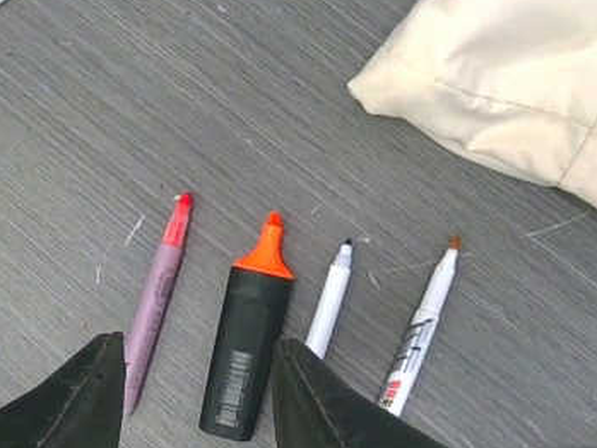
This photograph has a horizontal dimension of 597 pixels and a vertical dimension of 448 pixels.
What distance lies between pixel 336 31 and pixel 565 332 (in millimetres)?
166

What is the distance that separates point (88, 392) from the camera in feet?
0.335

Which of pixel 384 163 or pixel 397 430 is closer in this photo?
pixel 397 430

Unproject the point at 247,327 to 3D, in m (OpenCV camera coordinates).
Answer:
(-0.022, 0.044, 0.284)

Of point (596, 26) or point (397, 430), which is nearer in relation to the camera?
point (397, 430)

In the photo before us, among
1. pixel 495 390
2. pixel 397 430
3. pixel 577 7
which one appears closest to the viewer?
pixel 397 430

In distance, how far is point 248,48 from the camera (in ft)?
1.038

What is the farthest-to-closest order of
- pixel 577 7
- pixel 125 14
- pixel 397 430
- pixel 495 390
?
pixel 125 14 > pixel 495 390 > pixel 577 7 > pixel 397 430

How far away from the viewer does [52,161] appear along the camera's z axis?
309 millimetres

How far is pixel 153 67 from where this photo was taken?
0.315 meters

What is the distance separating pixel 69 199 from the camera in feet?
1.005

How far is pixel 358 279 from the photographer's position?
30.2 centimetres

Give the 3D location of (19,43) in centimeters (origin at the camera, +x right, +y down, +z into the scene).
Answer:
(-13.5, -8.8, 31.7)

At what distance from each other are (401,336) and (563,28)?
5.38 inches

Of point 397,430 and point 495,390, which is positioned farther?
point 495,390

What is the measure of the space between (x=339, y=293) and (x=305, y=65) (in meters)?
0.105

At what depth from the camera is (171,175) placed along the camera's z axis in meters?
0.308

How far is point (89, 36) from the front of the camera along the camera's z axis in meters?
0.317

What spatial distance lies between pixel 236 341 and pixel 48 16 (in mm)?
181

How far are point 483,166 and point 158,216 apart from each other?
146 mm

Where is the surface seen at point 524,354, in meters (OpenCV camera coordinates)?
(0.095, 0.056, 0.298)

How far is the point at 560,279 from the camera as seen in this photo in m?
0.302

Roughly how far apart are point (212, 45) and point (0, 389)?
0.189m
